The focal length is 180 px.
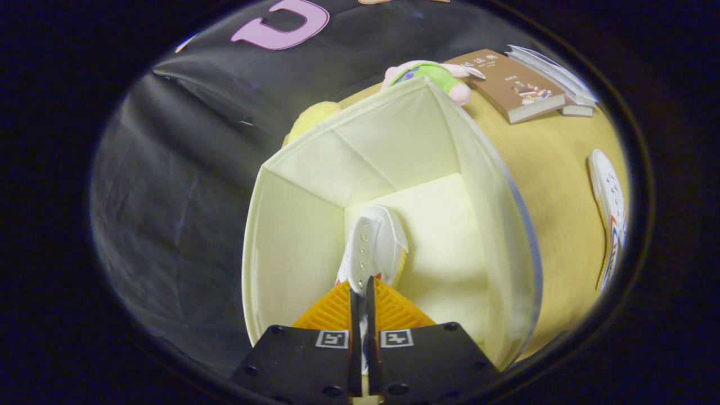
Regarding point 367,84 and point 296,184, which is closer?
point 296,184

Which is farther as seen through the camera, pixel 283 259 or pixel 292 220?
pixel 292 220

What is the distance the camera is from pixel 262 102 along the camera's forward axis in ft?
1.889

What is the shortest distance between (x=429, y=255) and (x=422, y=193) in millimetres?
94

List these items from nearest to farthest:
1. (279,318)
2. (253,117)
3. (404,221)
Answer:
(279,318) → (404,221) → (253,117)

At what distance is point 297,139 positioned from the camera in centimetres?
15.9

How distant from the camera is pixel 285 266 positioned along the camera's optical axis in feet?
0.573

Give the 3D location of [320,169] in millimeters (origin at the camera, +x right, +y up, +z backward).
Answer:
(-51, 53, -205)

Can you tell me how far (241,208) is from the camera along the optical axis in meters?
0.629

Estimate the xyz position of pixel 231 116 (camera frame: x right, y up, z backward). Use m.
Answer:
(-0.624, 0.500, -0.580)

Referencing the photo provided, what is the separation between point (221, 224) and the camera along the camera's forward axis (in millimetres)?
547

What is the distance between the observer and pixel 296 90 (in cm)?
56.5

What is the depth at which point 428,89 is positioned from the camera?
10.8 cm

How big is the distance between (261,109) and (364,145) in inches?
30.27

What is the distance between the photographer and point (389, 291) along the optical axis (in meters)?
0.116

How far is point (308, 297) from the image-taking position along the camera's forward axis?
0.186 m

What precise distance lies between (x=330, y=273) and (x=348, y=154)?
171mm

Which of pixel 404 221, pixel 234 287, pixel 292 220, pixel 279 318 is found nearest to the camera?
pixel 279 318

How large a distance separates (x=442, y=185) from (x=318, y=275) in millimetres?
207

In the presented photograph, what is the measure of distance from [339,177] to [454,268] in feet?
0.611

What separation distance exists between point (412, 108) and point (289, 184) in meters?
0.170

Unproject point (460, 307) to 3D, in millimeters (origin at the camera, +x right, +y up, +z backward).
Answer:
(111, -130, -163)

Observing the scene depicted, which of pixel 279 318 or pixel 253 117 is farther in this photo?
pixel 253 117
